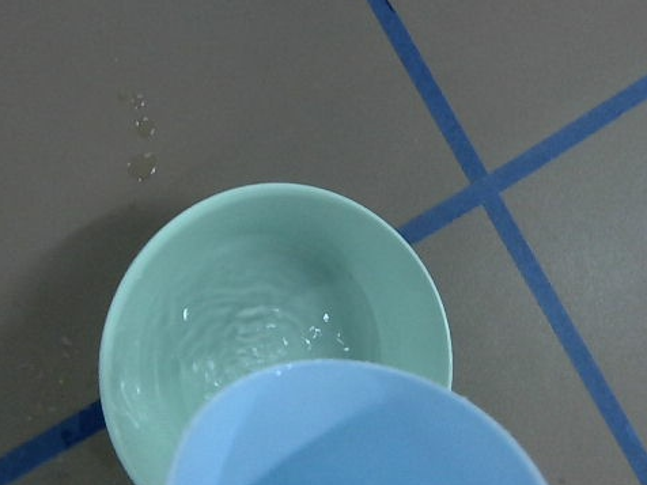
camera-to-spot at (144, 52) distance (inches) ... 10.3
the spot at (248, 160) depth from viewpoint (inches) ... 10.5
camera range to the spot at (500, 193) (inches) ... 11.6
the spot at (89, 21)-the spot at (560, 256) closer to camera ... spot at (89, 21)
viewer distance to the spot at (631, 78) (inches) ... 12.8
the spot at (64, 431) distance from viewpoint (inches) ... 9.1
